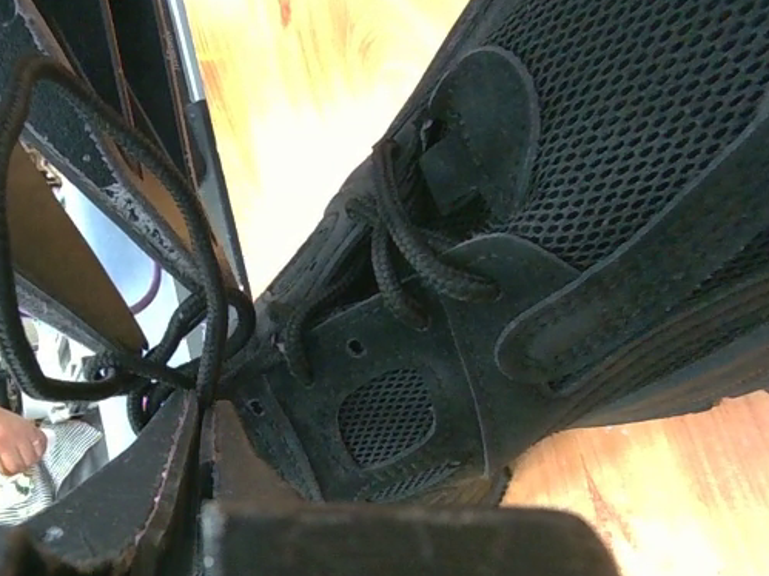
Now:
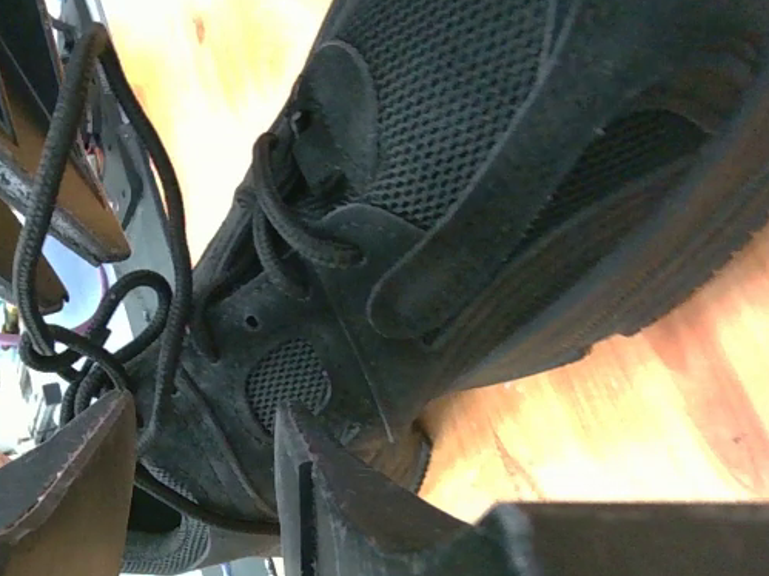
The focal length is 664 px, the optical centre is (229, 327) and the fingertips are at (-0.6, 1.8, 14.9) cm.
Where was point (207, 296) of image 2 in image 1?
[305, 313]
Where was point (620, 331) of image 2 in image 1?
[766, 389]
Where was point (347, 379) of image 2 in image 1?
[456, 417]
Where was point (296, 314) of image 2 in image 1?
[409, 344]
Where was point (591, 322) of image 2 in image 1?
[741, 379]
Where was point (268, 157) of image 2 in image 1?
[391, 168]
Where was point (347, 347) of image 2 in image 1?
[463, 384]
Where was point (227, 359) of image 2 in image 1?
[322, 383]
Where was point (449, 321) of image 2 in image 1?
[585, 367]
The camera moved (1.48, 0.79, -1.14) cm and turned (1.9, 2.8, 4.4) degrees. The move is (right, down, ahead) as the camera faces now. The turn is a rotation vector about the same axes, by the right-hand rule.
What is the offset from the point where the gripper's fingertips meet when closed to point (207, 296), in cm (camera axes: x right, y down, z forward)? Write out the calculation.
Match in image 1: (305, 313)
Lens distortion: small
Corrected for the turn = (305, 313) rotated by (-1.9, -2.8, -4.4) degrees = (272, 330)
Shift in x = 272 - 207 = 65 px
Pixels from centre = 272 - 229 = 43 px
Depth = (focal length * move right - pixels from centre * move ahead) / shift = (664 * 1.48 - 43 * (-1.14)) / 65 = (982.72 - (-49.02)) / 65 = 1031.74 / 65 = 15.9 cm
Right of the camera = (x - centre x) * depth / focal length = (207 - 229) * 15.9 / 664 = -0.5 cm
Down from the camera = (y - centre y) * depth / focal length = (296 - 327) * 15.9 / 664 = -0.7 cm
Offset = (right, down, depth) - fingertips = (-0.5, -0.7, 15.9) - (-0.6, 1.8, 14.9) = (0.1, -2.5, 1.0) cm
Between the fingers? no
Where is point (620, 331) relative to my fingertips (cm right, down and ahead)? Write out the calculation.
Match in image 1: (766, 389)
Lens distortion: small
Corrected for the turn = (766, 389) rotated by (-1.9, -2.8, -4.4) degrees = (719, 370)
Shift in x = 719 - 620 = 99 px
Pixels from centre = 719 - 229 = 490 px
Depth = (focal length * move right - pixels from centre * move ahead) / shift = (664 * 1.48 - 490 * (-1.14)) / 99 = (982.72 - (-558.6)) / 99 = 1541.32 / 99 = 15.6 cm
Right of the camera = (x - centre x) * depth / focal length = (620 - 229) * 15.6 / 664 = 9.2 cm
Down from the camera = (y - centre y) * depth / focal length = (331 - 327) * 15.6 / 664 = 0.1 cm
Offset = (right, down, depth) - fingertips = (9.2, 0.1, 15.6) - (-0.6, 1.8, 14.9) = (9.8, -1.7, 0.7) cm
Between the fingers? no
